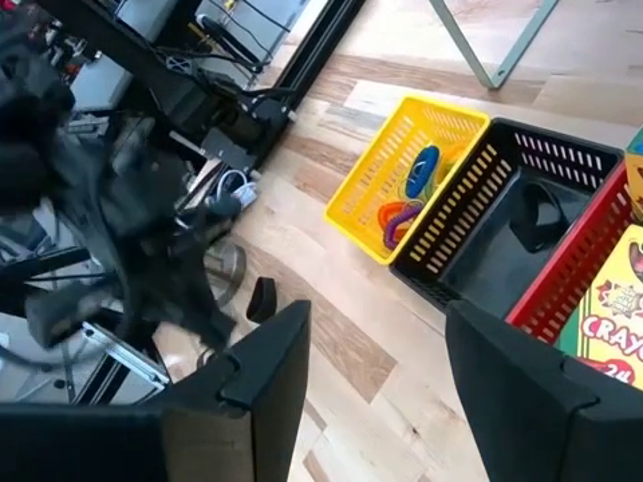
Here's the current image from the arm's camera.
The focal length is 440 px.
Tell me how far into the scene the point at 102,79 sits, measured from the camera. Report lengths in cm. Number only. 112.4
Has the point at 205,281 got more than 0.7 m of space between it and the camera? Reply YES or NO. NO
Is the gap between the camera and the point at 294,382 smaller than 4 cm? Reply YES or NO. NO
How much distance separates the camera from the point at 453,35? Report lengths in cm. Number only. 39.3
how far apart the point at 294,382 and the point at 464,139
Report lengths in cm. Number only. 37.8
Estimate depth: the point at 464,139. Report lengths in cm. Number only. 41.2
